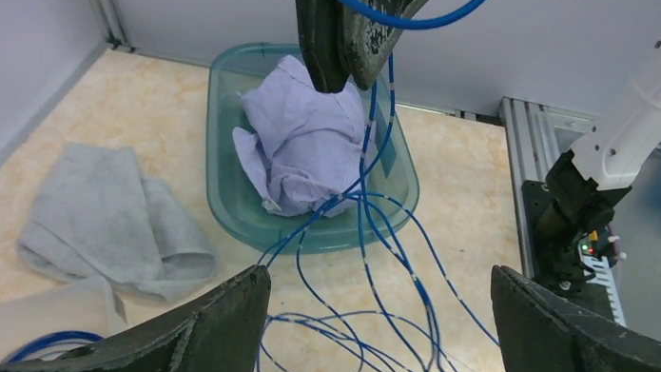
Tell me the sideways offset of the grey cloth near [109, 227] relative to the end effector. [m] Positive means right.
-0.300

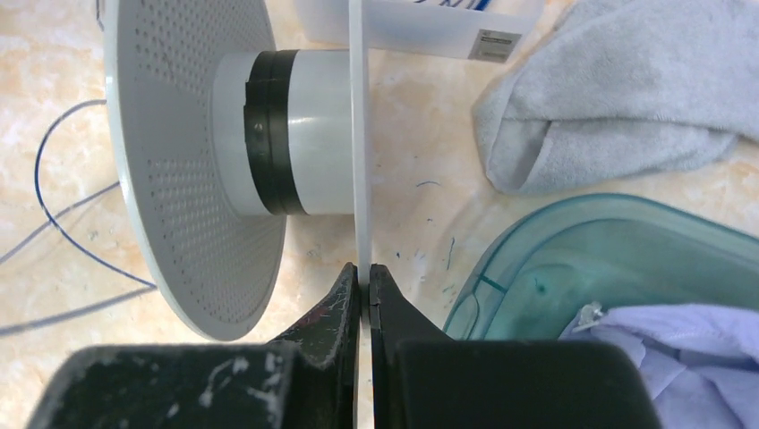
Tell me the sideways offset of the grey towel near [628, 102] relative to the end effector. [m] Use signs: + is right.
0.171

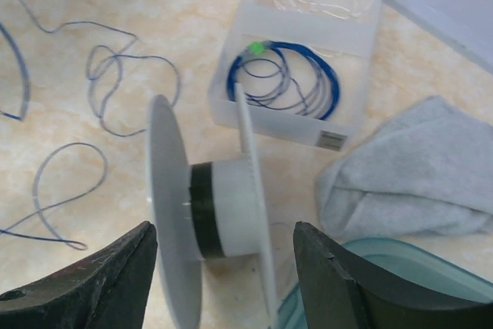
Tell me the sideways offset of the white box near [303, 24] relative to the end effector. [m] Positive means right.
0.092

